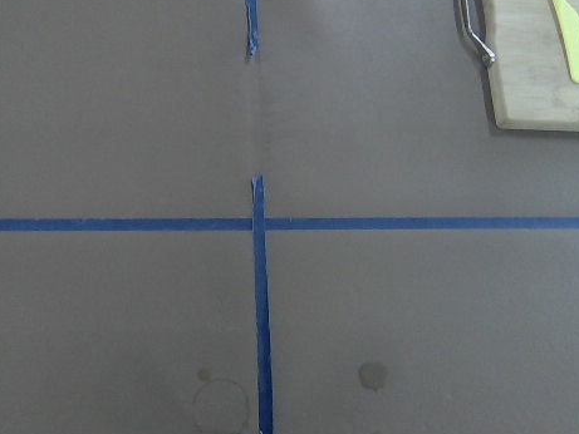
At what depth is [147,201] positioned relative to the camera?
451 mm

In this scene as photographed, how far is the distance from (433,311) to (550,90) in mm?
225

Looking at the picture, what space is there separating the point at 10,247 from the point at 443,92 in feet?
1.253

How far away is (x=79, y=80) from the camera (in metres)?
0.468

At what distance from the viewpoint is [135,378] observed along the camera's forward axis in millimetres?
413

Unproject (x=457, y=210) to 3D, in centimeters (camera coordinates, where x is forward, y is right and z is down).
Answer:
(49.6, 14.0, -0.6)

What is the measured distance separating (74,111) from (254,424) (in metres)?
0.281

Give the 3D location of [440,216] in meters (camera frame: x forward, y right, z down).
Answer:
(0.492, 0.124, 0.000)

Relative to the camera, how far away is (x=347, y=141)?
0.496 m

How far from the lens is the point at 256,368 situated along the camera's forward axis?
16.96 inches

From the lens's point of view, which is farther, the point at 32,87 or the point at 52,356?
the point at 32,87

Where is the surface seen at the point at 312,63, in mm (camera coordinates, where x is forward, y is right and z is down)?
(510, 19, -133)

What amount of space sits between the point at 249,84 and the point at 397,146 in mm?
136

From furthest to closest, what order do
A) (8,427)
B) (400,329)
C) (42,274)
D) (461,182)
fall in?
(461,182) → (400,329) → (42,274) → (8,427)

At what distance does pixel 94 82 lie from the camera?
47.0 cm

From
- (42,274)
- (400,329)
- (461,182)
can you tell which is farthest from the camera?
(461,182)

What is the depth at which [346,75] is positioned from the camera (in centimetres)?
51.3

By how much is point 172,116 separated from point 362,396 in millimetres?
266

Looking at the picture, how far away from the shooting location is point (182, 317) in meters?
0.431

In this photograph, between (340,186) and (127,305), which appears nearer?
(127,305)

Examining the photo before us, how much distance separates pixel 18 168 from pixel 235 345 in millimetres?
216

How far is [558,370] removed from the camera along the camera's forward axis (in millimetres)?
472

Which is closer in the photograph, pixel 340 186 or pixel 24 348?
pixel 24 348
